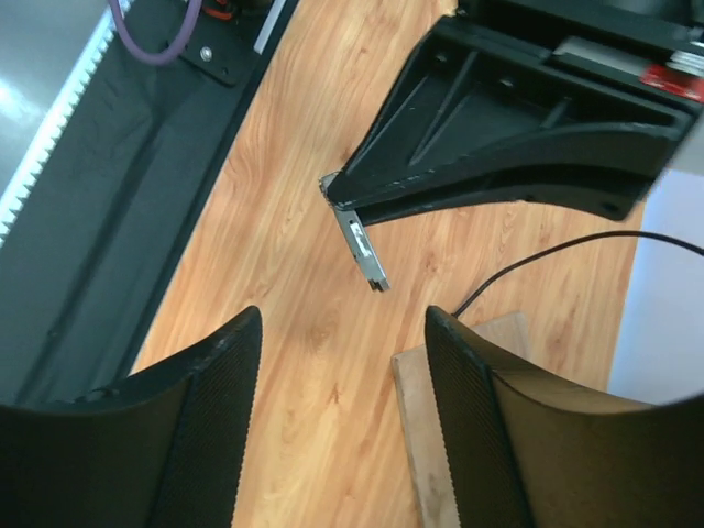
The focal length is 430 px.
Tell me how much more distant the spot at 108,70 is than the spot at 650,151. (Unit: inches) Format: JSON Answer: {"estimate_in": 9}
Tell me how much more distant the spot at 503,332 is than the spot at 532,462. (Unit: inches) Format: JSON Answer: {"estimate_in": 20}
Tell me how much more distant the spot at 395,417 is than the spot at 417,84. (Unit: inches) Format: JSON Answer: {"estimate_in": 13}
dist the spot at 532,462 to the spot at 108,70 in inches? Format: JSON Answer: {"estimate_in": 17}
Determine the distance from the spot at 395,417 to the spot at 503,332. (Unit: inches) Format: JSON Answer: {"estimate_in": 8}
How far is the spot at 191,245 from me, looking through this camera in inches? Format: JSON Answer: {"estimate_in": 16}
